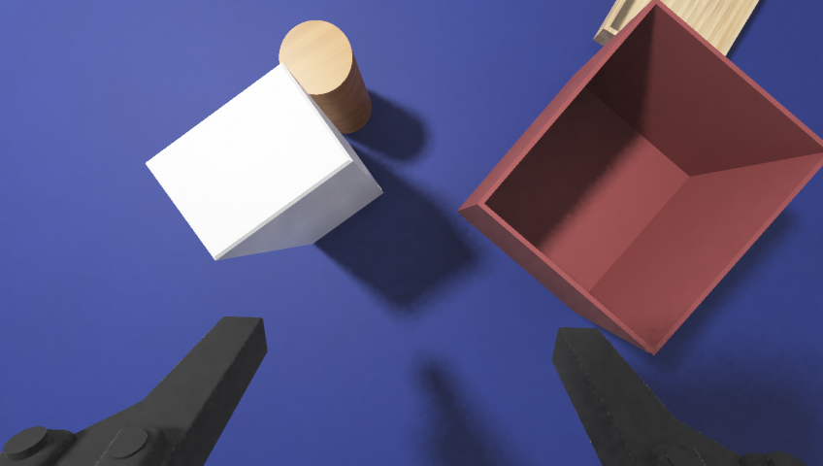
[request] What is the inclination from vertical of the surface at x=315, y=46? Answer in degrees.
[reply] 90
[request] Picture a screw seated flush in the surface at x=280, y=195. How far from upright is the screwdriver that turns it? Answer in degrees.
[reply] 0
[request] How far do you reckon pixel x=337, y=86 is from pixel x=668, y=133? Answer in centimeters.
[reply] 14.1
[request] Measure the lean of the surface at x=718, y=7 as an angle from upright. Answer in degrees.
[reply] 90
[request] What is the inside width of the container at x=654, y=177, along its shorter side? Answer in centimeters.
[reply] 7.1
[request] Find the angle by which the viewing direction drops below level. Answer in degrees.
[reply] 89
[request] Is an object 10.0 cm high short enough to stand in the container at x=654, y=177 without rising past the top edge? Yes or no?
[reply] no
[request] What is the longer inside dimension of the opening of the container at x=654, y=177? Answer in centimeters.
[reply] 8.2
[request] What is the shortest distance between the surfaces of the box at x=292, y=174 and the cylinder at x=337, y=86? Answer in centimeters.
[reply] 0.4
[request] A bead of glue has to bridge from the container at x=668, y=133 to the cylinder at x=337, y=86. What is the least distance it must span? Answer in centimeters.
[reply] 6.0
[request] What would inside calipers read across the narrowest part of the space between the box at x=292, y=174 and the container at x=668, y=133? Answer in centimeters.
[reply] 3.6
